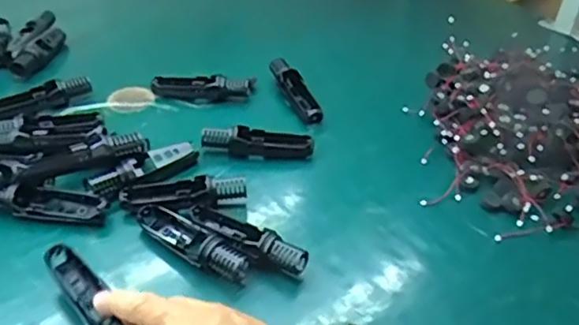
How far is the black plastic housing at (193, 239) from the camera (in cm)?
54.6
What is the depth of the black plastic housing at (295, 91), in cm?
75.1
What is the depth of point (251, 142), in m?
0.649
